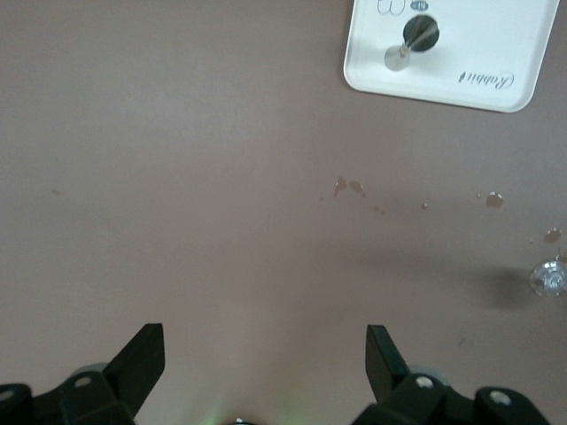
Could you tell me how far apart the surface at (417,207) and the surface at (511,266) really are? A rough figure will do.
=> 21 centimeters
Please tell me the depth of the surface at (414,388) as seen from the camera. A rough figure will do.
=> 10 centimeters
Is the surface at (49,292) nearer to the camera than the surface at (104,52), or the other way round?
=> the surface at (104,52)
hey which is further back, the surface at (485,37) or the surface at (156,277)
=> the surface at (156,277)
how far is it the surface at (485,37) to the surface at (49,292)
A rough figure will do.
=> 90 centimeters
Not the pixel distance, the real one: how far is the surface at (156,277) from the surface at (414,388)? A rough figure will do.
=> 62 centimeters
